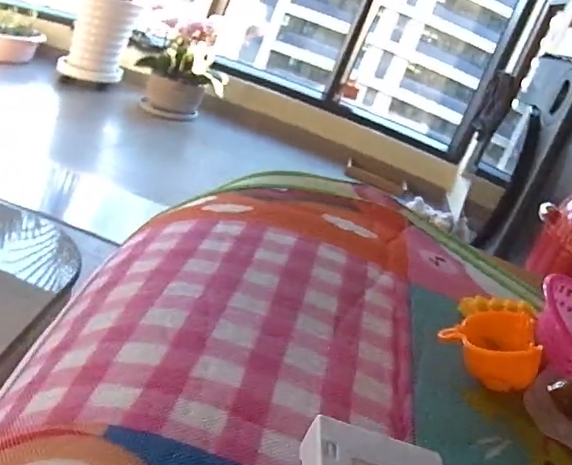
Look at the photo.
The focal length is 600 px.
Of point (314,355) and point (338,131), nearest the camera position is point (314,355).
Measured point to point, point (283,75) and point (314,355) are 277 centimetres apart.
Comparing how far point (448,162) and point (161,239) are from the camera, the farther is point (448,162).
A string stretched from point (73,421) to point (161,239) would measure 17 centimetres.
From the lens, point (73,421) is about 19 centimetres away.
Measured from the camera, point (290,236) is 35 centimetres away.
